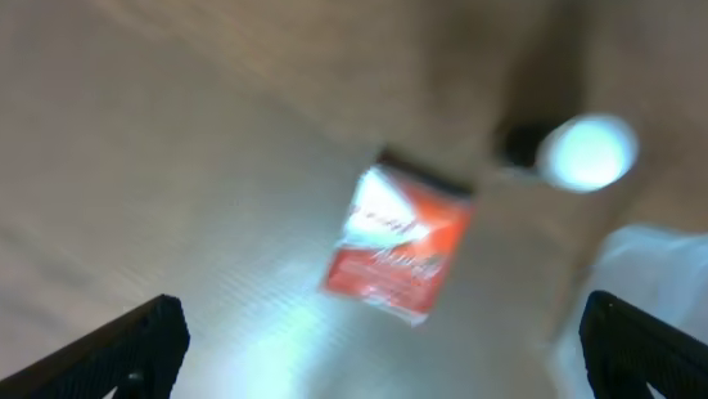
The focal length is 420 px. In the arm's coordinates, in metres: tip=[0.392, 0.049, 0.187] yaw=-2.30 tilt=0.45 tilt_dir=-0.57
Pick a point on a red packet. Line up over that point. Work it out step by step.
Red packet: pixel (409, 218)
Going straight down, the gripper lands at: (392, 220)
Offset right in the image ≈ 0.011 m
Offset up in the image ≈ 0.002 m
Image right, in the arm's axes = (cos(yaw), sin(yaw)) = (cos(-2.30), sin(-2.30)) = (-0.666, -0.746)
Image up, in the arm's axes = (-sin(yaw), cos(yaw)) = (0.746, -0.666)
Move = offset right · image right + offset up · image up = 0.011 · (-0.666, -0.746) + 0.002 · (0.746, -0.666) = (-0.006, -0.010) m
Target = tip + move = (0.392, 0.049) + (-0.006, -0.010) = (0.386, 0.039) m
Distance to move = √((-0.006)² + (-0.010)²) = 0.012 m
Lined up already (within 0.02 m)? 0.012 < 0.02, so yes
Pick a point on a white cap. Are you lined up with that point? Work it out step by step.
White cap: pixel (589, 149)
Going straight down, the gripper lands at: (392, 220)
Offset right in the image ≈ 0.084 m
Offset up in the image ≈ 0.041 m
Image right, in the arm's axes = (cos(yaw), sin(yaw)) = (cos(-2.30), sin(-2.30)) = (-0.666, -0.746)
Image up, in the arm's axes = (-sin(yaw), cos(yaw)) = (0.746, -0.666)
Move = offset right · image right + offset up · image up = 0.084 · (-0.666, -0.746) + 0.041 · (0.746, -0.666) = (-0.025, -0.090) m
Target = tip + move = (0.392, 0.049) + (-0.025, -0.090) = (0.367, -0.041) m
Distance to move = √((-0.025)² + (-0.090)²) = 0.093 m
Lined up (within 0.02 m)? 0.093 ≥ 0.02, so no
